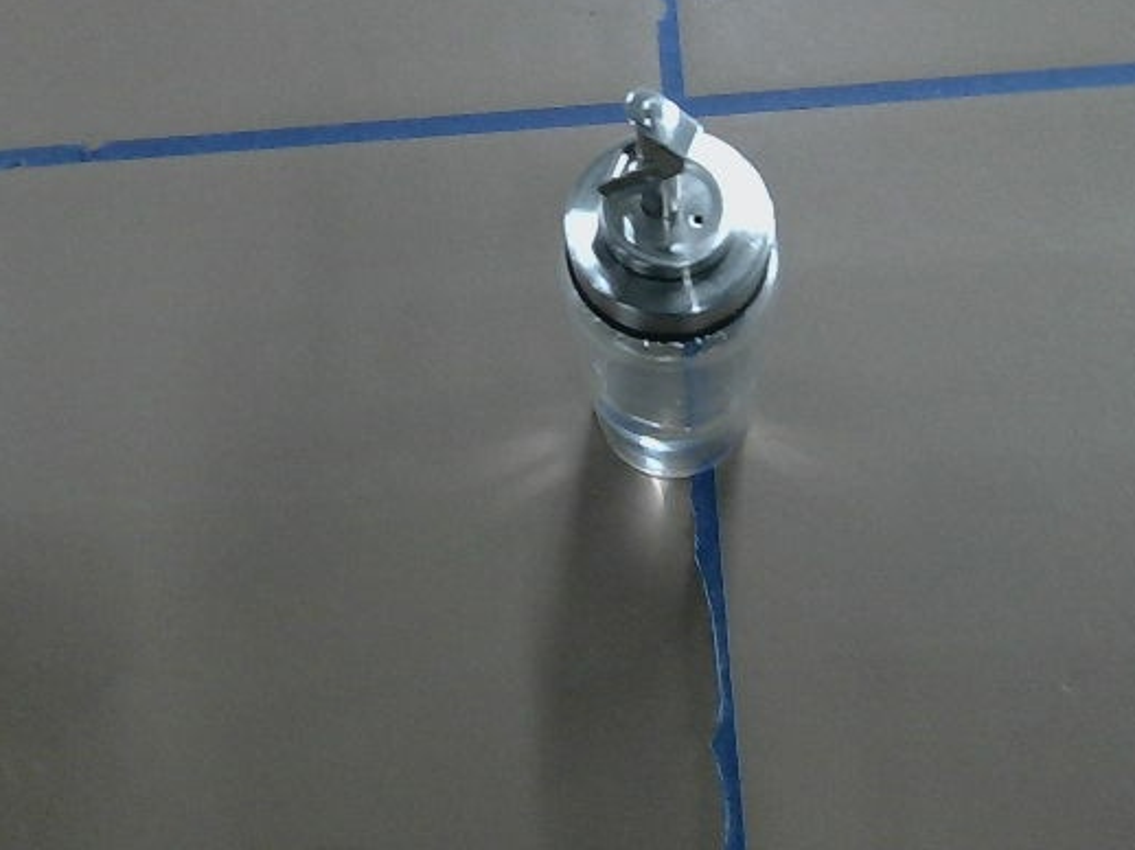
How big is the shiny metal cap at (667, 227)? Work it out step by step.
Physical size: about 5.2 cm
Endpoints: (580, 176), (762, 283)
Apparent size = sqrt((762 - 580)^2 + (283 - 176)^2) = 211 px
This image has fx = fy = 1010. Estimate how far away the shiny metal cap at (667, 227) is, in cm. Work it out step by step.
Depth = focal length * physical size / apparent size = 1010 * 5.2 / 211 = 24.9 cm
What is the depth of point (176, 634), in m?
0.385
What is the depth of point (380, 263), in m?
0.429
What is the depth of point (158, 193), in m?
0.447
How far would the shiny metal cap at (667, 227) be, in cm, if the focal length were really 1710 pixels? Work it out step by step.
Depth = focal length * physical size / apparent size = 1710 * 5.2 / 211 = 42.1 cm
